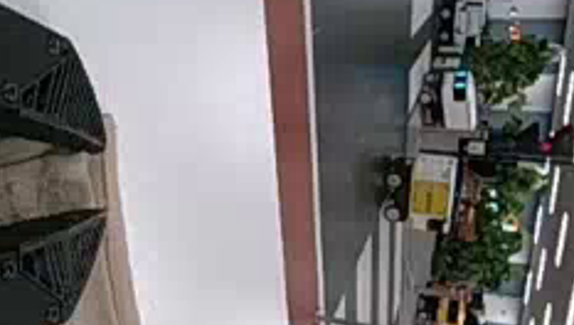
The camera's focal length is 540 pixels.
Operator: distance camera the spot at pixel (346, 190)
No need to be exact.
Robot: 404 cm
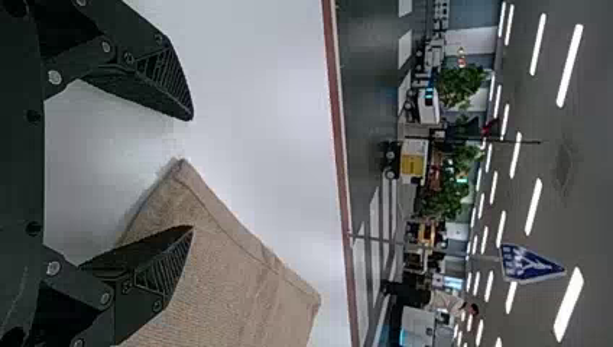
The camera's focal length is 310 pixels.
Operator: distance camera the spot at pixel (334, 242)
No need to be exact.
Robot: 51 cm
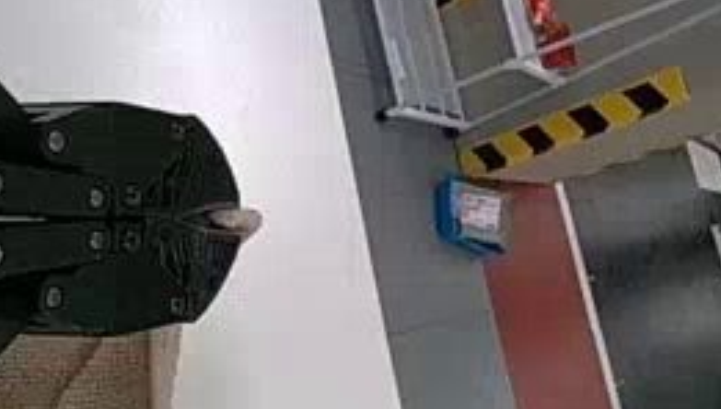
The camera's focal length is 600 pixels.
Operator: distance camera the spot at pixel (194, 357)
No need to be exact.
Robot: 29 cm
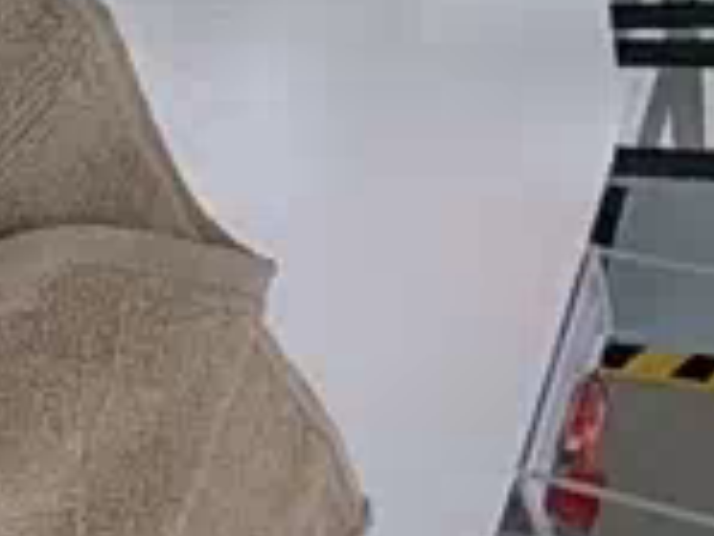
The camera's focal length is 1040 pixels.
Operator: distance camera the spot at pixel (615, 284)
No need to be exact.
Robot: 250 cm
